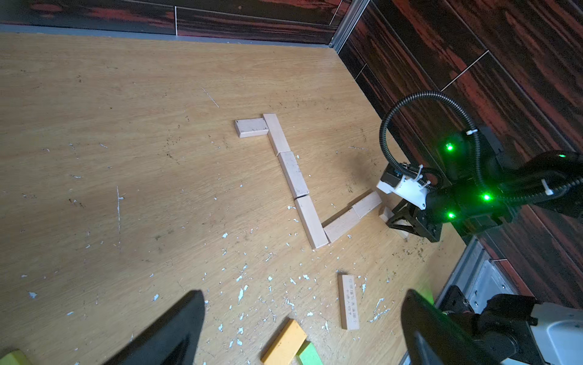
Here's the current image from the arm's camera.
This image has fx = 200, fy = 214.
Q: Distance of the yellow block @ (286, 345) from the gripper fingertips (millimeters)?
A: 232
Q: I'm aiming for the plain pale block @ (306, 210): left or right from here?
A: right
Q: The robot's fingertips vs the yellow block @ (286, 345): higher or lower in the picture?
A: higher
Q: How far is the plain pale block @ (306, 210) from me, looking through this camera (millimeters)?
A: 375
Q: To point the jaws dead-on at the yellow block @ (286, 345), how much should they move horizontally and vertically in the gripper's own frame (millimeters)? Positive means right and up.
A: -16, -213
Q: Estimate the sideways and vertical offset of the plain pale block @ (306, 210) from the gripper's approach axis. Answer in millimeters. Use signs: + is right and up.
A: 15, -121
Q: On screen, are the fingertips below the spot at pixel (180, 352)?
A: no
